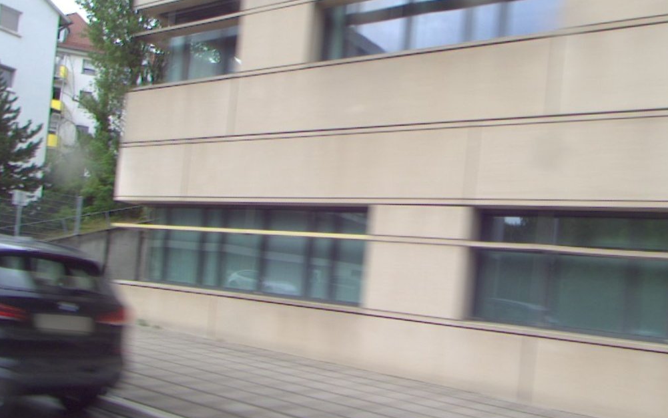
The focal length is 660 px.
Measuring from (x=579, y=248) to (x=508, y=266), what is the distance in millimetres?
1110

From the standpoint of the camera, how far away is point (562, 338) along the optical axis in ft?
30.5

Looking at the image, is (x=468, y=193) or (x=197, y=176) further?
(x=197, y=176)

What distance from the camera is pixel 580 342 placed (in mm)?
8761

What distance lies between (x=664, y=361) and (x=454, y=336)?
3067mm

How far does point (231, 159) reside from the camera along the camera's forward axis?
13.5m

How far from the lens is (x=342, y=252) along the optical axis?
1231cm

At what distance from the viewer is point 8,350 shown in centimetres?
538

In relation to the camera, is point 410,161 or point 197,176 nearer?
point 410,161

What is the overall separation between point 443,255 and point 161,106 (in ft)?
25.5

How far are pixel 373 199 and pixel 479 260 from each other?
2.06 metres

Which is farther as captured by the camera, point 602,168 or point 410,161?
point 410,161

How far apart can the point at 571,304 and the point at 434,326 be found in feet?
6.92

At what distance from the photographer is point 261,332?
12.3 metres

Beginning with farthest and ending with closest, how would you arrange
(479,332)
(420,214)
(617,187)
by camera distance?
1. (420,214)
2. (479,332)
3. (617,187)

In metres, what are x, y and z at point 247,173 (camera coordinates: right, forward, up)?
(-1.66, 13.13, 0.64)

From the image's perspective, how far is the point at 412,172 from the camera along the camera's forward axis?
1079 cm

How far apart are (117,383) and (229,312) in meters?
6.84

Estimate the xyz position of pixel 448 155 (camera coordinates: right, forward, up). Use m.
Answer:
(1.80, 10.41, 0.81)

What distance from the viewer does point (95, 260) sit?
21.2 meters

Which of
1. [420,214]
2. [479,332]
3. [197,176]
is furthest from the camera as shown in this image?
[197,176]

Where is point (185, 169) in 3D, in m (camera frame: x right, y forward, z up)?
(-3.06, 14.23, 0.75)

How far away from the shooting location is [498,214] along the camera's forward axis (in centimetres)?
1004
